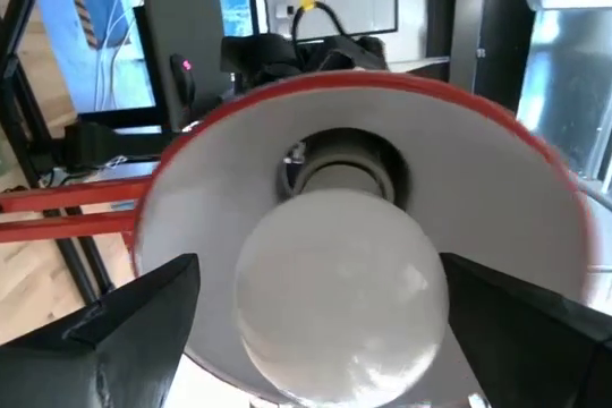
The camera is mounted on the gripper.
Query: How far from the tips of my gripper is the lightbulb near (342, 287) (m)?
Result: My estimate: 0.022 m.
